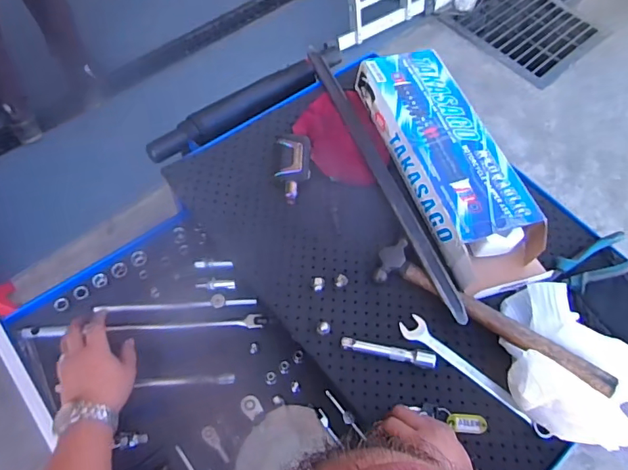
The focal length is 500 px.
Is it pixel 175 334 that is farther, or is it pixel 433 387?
pixel 175 334

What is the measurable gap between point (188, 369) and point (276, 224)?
0.812 feet

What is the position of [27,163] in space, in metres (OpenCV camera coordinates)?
(-1.115, -0.280, 1.953)

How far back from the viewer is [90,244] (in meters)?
1.810

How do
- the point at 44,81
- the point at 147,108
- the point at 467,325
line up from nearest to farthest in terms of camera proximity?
the point at 467,325, the point at 44,81, the point at 147,108

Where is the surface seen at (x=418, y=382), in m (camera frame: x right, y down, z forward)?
(0.135, 0.191, 0.652)

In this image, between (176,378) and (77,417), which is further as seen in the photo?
(176,378)

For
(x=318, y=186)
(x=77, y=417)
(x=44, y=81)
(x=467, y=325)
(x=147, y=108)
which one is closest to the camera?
(x=77, y=417)

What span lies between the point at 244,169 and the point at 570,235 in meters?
0.520

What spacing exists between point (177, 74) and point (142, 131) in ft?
0.962

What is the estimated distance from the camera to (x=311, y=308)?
0.699 metres

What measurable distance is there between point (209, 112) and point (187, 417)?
516mm

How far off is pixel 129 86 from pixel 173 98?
0.604 feet

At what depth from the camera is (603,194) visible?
80.02 inches

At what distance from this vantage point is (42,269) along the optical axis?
1.735m

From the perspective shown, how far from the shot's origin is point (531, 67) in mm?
2328

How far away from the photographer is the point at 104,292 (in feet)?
2.559

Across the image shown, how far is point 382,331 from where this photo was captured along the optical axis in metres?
0.686

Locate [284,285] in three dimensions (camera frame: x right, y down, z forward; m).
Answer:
(-0.043, 0.073, 0.718)

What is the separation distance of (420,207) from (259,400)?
1.210 feet

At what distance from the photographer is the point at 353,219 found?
0.764 m

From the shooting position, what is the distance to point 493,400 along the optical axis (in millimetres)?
647

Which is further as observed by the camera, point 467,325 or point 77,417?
point 467,325
